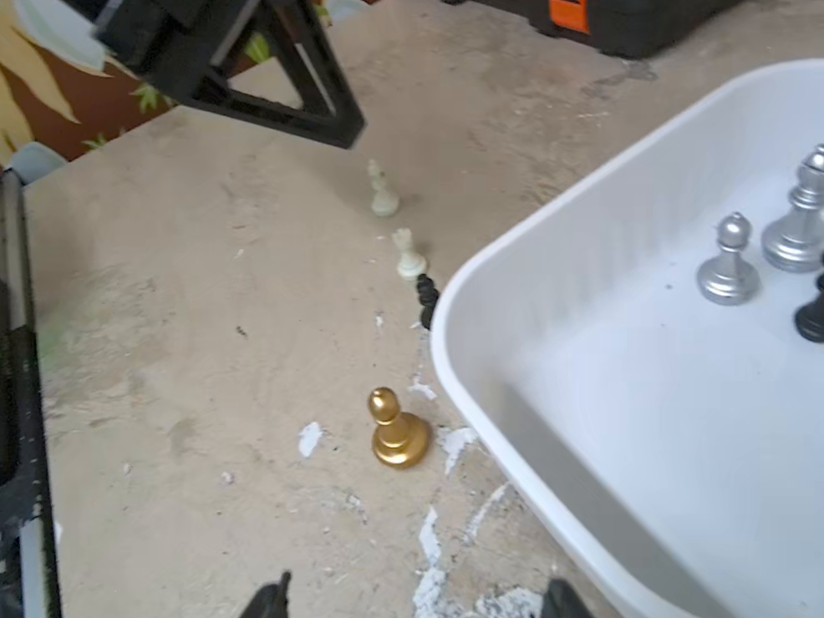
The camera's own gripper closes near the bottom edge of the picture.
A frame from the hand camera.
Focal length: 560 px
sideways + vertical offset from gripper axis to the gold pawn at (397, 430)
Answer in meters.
Left by 0.007 meters and down by 0.074 meters.
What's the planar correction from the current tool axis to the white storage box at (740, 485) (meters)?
Right by 0.123 meters and down by 0.067 meters.
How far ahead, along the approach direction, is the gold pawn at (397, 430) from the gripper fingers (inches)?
5.3 inches.
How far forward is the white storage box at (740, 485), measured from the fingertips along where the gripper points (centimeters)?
9.8 centimeters.
